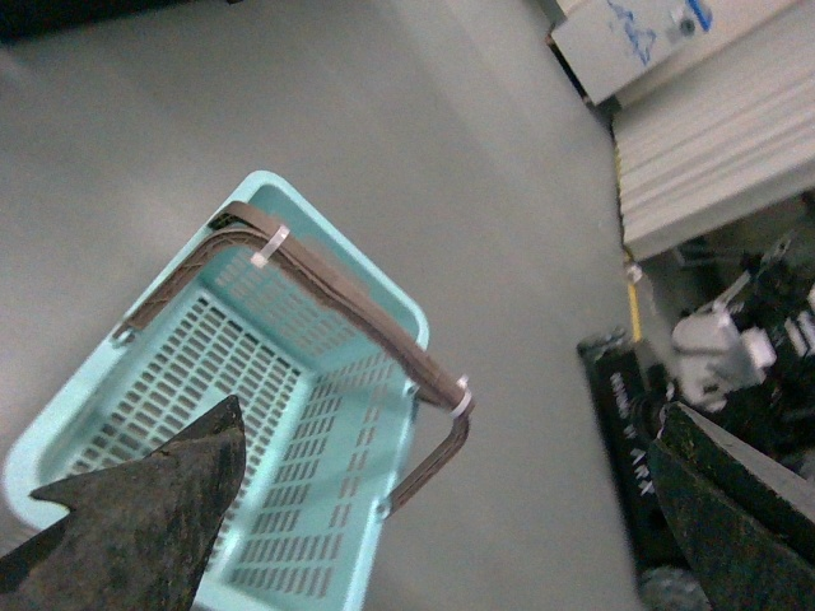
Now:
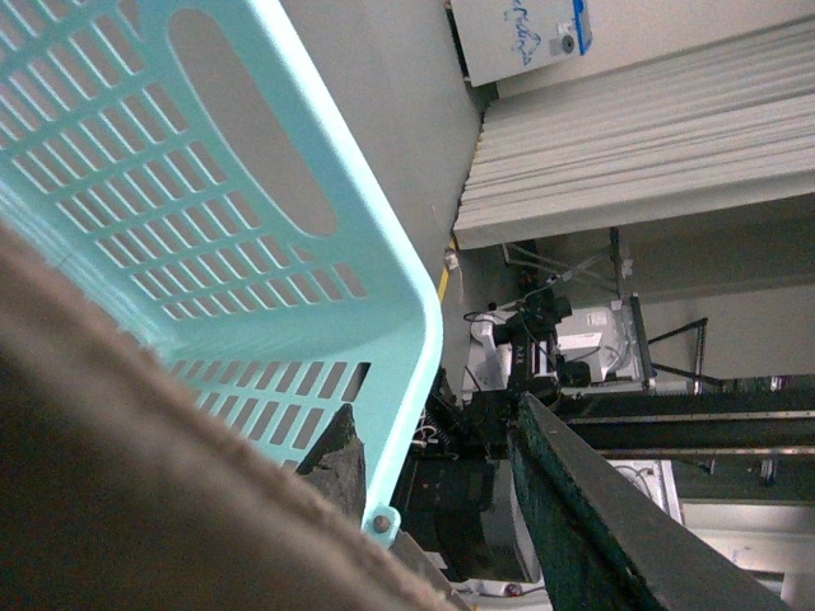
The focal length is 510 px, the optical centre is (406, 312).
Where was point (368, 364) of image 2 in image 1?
moved
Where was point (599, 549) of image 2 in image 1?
on the gripper
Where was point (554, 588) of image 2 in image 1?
on the gripper
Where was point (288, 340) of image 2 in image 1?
moved
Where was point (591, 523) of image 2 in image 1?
on the gripper
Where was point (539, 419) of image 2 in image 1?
on the gripper
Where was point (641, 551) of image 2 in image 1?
on the gripper
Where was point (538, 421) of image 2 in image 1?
on the gripper
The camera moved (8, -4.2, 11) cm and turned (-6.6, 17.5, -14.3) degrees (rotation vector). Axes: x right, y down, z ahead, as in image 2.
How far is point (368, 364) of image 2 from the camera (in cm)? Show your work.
Same point in image 1: it moved, so can't triangulate
Depth ~ 26.1 cm
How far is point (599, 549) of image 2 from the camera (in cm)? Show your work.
Same point in image 1: it moves with the camera, so can't triangulate
Depth ~ 6.5 cm
